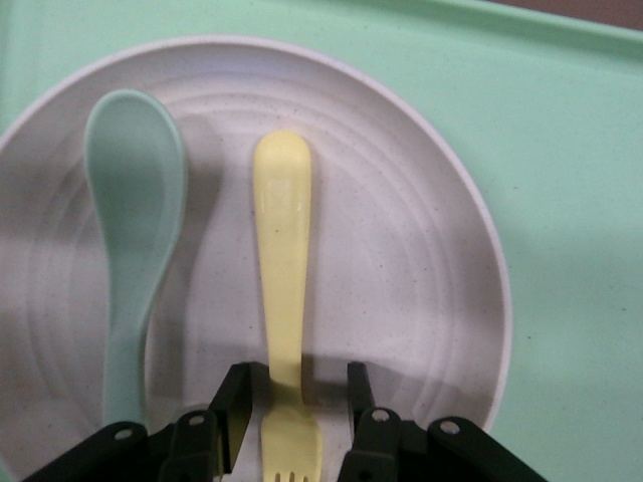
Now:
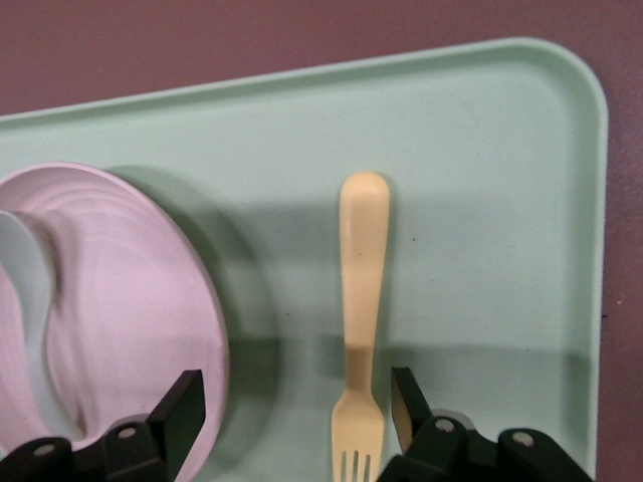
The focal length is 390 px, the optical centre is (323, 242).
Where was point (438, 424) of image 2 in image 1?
on the gripper
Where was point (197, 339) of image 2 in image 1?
[396, 350]
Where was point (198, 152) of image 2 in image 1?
[475, 102]
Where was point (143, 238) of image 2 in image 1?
[351, 196]
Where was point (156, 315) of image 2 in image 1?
[338, 307]
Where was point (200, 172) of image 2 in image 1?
[470, 129]
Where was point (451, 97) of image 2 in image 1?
out of view
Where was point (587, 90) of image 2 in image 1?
out of view
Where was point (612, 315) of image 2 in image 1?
out of view
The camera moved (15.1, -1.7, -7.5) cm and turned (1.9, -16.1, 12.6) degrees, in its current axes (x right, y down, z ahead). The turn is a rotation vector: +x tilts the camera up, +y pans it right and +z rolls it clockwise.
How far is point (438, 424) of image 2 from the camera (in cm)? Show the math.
Match in image 1: it moves with the camera, so can't triangulate
Depth by eye ≈ 11.1 cm
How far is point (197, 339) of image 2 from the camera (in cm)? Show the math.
Match in image 1: (396, 350)
Lens distortion: small
Without the rotation = (396, 350) rotated by (-1.9, 16.1, -12.6) degrees = (547, 343)
Parallax in x = 547 - 197 = 350 px
Pixels from centre = 547 - 323 = 224 px
Depth = (focal length · move right - pixels from centre · move ahead) / parallax = (390 · 15.1 - 224 · (-7.5)) / 350 = (5889 - (-1680)) / 350 = 7569 / 350 = 21.6 cm
